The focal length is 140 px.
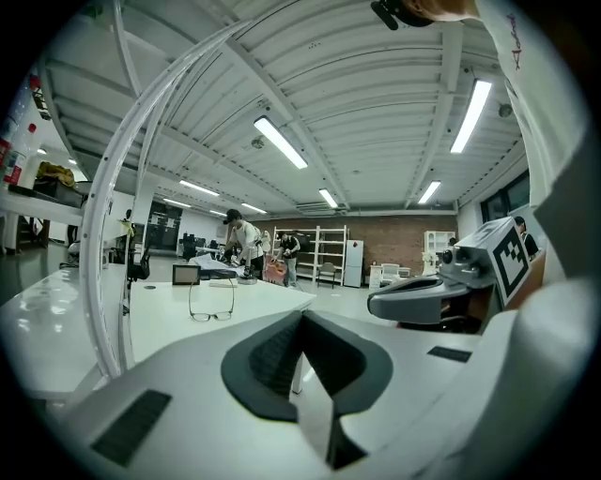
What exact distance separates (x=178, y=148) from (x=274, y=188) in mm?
2742

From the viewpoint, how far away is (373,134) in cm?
182.7

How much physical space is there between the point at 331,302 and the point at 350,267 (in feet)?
6.204

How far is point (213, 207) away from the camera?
4.980 metres

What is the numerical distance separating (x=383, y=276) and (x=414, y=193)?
2.474 meters

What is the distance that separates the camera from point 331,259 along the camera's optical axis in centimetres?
485.4

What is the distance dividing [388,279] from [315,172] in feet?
11.567

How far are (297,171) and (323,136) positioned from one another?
1208 mm

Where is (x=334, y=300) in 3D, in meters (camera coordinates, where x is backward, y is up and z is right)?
(-2.853, -1.361, 0.772)

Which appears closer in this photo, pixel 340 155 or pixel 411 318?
pixel 411 318

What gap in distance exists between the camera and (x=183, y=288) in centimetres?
57.1

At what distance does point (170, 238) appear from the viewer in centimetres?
408.3

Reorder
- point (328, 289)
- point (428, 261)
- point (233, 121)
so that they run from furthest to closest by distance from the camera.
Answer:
point (328, 289), point (233, 121), point (428, 261)

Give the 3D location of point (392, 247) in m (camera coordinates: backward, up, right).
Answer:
(-4.300, -0.353, 3.165)

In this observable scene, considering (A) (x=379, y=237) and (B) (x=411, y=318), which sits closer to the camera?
(B) (x=411, y=318)

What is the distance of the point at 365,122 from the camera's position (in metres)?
1.629

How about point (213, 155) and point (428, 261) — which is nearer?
point (428, 261)

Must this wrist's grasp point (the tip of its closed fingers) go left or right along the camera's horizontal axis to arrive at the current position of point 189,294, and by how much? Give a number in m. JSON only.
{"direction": "left", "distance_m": 0.493}

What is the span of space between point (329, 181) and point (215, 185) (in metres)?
3.461

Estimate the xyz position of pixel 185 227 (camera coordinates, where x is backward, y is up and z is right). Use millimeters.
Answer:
(-4273, 370, -4064)

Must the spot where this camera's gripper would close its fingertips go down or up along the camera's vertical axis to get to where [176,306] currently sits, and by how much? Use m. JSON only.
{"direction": "down", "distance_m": 0.193}

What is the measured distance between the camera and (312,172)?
3.166 meters

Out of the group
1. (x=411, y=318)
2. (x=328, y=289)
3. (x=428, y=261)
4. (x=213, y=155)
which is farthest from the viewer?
(x=328, y=289)

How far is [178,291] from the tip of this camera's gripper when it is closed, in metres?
0.726

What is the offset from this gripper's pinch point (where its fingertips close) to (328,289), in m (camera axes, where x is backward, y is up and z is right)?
(-3.673, -1.397, 0.811)

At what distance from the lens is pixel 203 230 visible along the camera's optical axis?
15.566 ft

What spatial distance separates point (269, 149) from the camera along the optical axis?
2.460 metres
